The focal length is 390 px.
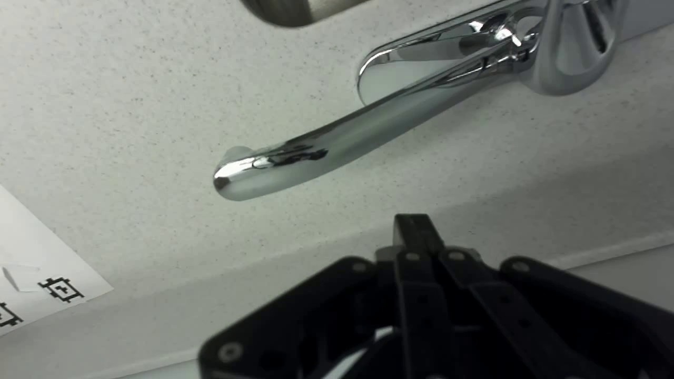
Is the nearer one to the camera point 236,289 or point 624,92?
point 624,92

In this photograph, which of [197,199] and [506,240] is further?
[197,199]

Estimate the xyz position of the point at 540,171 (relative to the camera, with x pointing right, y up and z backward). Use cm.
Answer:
(18.5, 1.7, -35.4)

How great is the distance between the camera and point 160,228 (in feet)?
1.321

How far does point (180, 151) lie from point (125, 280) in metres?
0.191

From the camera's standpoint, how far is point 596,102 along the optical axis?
32.3cm

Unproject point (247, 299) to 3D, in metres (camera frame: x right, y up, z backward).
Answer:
(-0.089, -0.107, -0.380)

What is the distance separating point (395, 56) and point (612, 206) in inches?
8.33

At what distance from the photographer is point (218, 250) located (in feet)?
1.370

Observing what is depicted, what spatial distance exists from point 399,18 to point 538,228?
0.203m

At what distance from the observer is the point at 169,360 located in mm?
355

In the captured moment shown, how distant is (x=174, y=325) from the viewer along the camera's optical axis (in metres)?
0.389

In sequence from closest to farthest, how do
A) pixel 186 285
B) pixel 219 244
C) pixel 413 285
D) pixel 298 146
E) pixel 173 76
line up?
1. pixel 413 285
2. pixel 298 146
3. pixel 173 76
4. pixel 219 244
5. pixel 186 285

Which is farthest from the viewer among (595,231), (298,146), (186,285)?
(186,285)

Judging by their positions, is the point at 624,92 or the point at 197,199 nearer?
the point at 624,92

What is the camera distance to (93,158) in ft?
1.183

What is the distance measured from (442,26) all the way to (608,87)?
149mm

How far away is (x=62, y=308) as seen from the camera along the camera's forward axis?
47.0cm

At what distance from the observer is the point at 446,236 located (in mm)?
353

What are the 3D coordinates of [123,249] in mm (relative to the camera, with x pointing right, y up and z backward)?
(-232, -64, -418)

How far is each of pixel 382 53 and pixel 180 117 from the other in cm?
18.1

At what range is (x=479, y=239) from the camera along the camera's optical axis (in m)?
0.335

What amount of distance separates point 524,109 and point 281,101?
20.6cm
